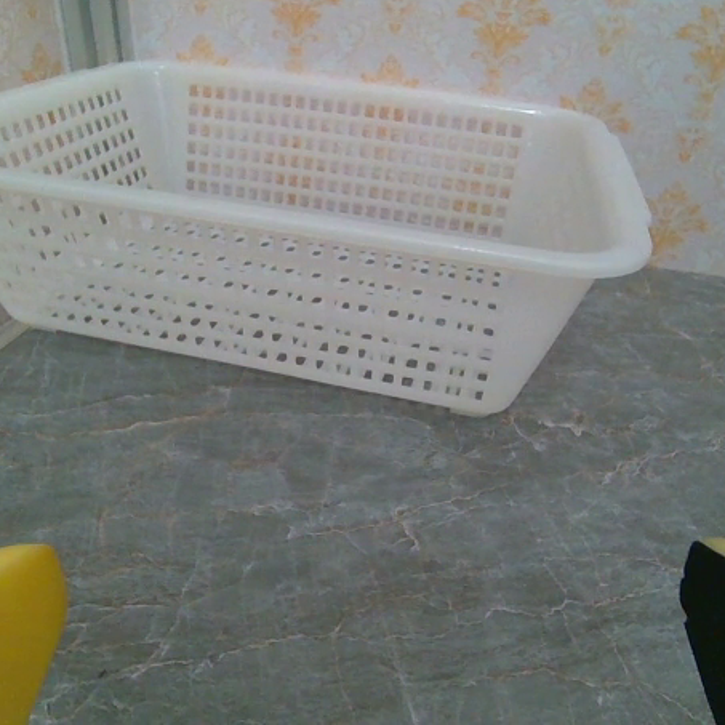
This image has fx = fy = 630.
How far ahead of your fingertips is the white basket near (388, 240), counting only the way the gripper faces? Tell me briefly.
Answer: 15 centimetres.
